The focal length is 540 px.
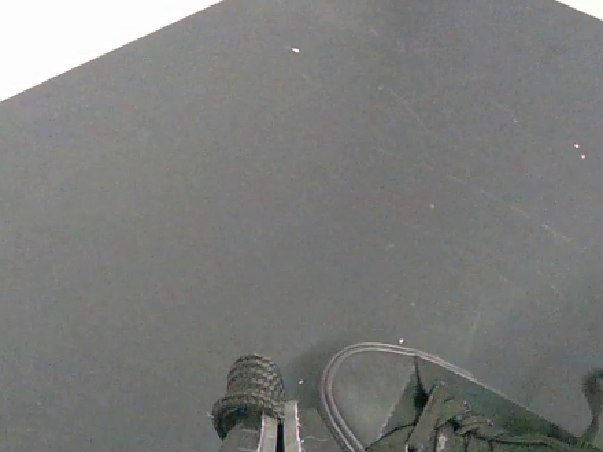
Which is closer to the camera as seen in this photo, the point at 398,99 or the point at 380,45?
the point at 398,99

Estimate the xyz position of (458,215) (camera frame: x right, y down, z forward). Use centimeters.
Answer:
(13.2, -0.8, 46.1)

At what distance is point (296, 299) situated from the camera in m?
0.40

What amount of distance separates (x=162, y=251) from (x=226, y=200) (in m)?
0.07

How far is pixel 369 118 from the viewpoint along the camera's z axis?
0.54 meters

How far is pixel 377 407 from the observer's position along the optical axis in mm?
308

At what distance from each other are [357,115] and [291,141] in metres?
0.08

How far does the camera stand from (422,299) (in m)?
0.41

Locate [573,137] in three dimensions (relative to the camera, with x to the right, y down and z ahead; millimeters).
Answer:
(258, -84, 524)

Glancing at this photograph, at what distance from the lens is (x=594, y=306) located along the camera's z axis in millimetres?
407

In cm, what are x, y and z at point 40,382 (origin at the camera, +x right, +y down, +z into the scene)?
(-18.0, 10.8, 35.6)

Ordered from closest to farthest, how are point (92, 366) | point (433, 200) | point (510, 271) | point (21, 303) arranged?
point (92, 366), point (21, 303), point (510, 271), point (433, 200)

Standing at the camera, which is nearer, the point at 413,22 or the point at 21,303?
the point at 21,303

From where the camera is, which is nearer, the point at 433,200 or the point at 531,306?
the point at 531,306

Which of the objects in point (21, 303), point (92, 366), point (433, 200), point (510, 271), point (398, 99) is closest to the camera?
point (92, 366)

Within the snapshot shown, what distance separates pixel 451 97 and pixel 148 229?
0.33 meters

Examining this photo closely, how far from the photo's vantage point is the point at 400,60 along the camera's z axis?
0.60 m

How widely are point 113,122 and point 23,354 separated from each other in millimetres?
251

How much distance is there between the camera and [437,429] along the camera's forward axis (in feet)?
0.98

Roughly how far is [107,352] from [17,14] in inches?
13.98

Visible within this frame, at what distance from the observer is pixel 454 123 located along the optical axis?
21.07 inches

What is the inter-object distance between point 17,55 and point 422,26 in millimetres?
446

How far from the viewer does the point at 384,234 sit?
17.56 inches
